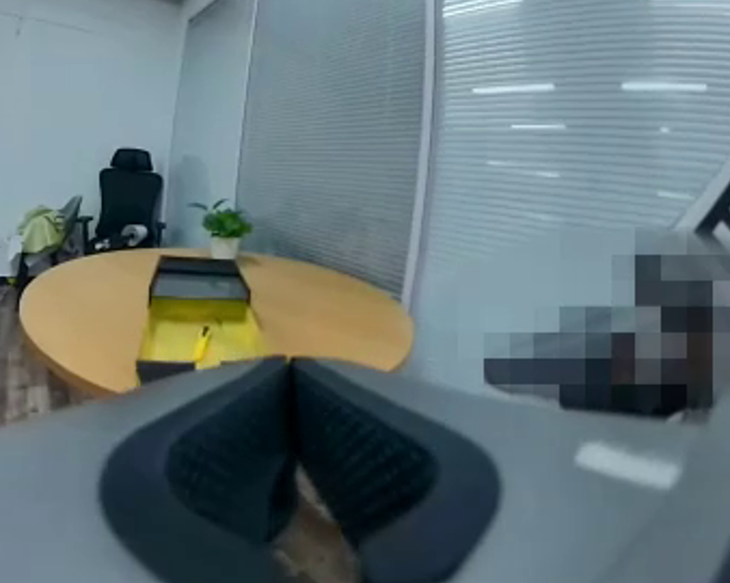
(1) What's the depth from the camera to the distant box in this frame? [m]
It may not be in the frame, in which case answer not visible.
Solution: 0.61 m
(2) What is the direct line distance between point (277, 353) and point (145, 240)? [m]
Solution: 2.23 m
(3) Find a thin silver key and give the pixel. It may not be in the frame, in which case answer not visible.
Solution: not visible
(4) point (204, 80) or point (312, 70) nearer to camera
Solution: point (312, 70)
